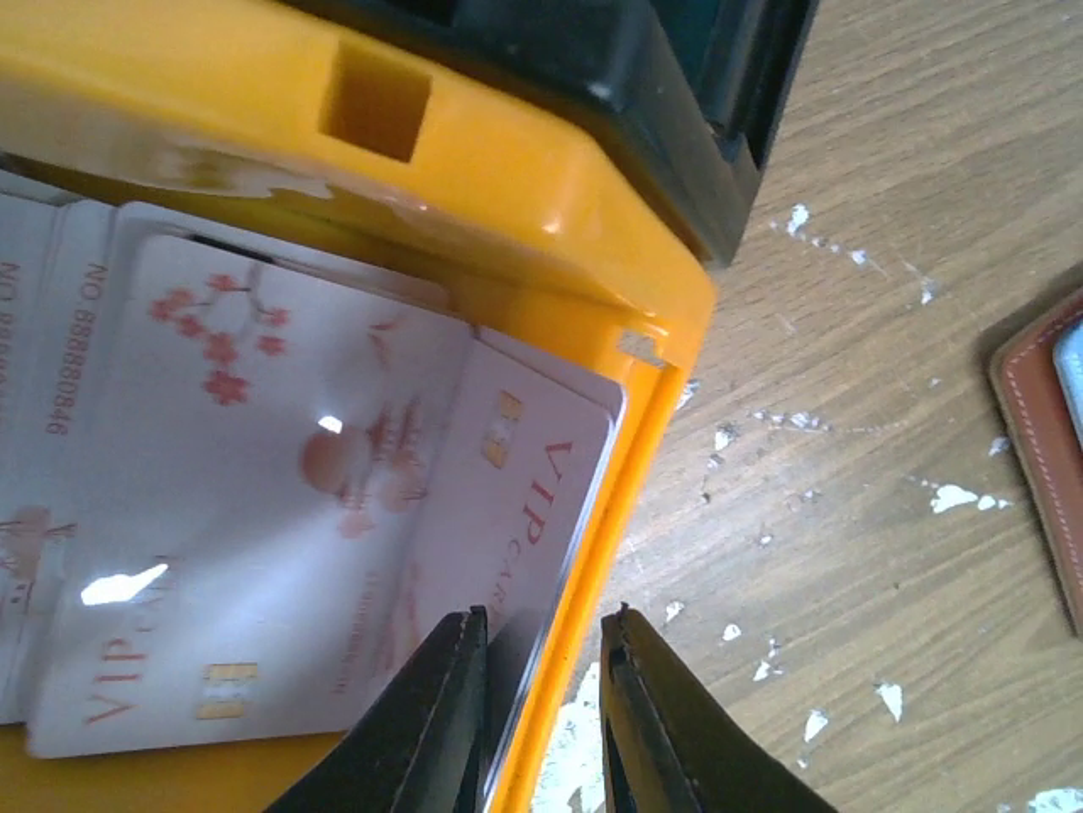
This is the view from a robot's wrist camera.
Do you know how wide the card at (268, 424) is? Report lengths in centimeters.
5.2 cm or so.
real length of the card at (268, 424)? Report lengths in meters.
That's around 0.082 m.
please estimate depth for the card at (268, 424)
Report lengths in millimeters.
109 mm from the camera.
